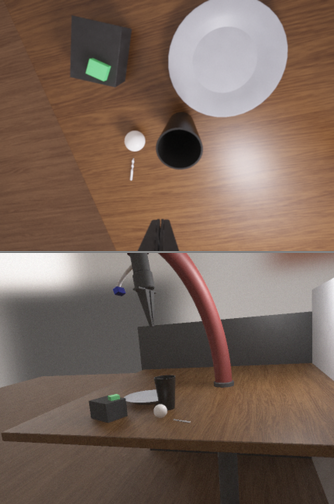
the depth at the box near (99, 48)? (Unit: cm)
33.6 cm.
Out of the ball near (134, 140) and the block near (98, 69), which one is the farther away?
The ball.
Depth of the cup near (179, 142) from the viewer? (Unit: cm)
41.4 cm.
